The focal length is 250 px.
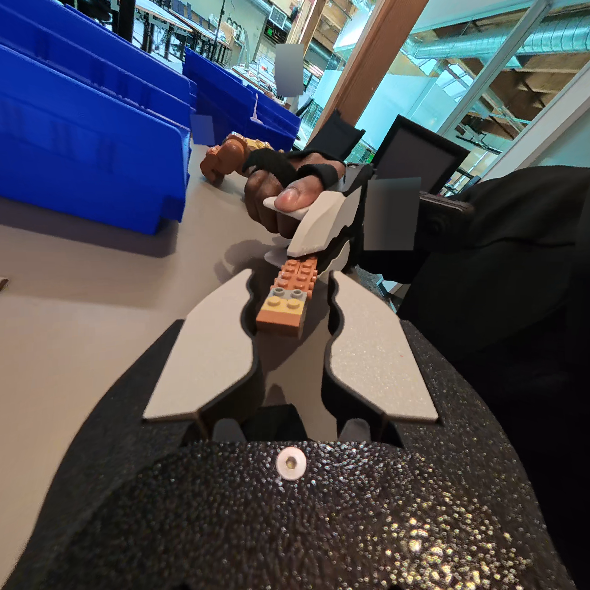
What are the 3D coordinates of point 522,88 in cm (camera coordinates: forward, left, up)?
(358.1, -329.7, 298.1)

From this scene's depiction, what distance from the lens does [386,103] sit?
376.3 cm

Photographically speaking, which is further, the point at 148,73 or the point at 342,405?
the point at 148,73

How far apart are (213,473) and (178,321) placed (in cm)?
5.7

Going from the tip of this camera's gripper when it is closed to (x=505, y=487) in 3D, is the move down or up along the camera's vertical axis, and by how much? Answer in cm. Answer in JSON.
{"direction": "down", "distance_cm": 5.0}

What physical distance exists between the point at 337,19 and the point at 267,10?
1408mm

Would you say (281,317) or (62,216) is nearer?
(281,317)

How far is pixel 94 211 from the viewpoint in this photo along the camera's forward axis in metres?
0.206

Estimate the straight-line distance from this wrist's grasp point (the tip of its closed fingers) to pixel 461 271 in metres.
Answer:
0.220

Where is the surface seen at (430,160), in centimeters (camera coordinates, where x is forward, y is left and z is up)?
(72.2, -39.4, 39.1)

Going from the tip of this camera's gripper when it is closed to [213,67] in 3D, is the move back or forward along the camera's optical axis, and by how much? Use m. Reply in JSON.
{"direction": "forward", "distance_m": 0.477}

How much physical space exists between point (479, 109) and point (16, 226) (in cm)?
566.5

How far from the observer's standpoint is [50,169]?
0.577 ft

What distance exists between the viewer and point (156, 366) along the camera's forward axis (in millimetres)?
73

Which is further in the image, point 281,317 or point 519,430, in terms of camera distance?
point 519,430

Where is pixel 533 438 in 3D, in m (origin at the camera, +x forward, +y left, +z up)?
(0.179, -0.172, -0.104)

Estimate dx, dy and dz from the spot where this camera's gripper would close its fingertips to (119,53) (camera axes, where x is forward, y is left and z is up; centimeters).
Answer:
(13.3, 19.5, 25.8)

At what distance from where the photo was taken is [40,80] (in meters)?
0.139

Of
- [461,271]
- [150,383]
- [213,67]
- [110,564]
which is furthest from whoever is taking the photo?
[213,67]

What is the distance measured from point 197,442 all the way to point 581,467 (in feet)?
0.795

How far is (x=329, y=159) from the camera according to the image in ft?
0.730

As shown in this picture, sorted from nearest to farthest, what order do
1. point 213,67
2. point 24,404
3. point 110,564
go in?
point 110,564
point 24,404
point 213,67

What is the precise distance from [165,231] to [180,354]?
0.707 feet

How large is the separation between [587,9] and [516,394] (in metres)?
4.023

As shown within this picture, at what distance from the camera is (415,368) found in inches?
2.88

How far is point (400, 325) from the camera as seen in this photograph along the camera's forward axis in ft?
0.294

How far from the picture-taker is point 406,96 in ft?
11.916
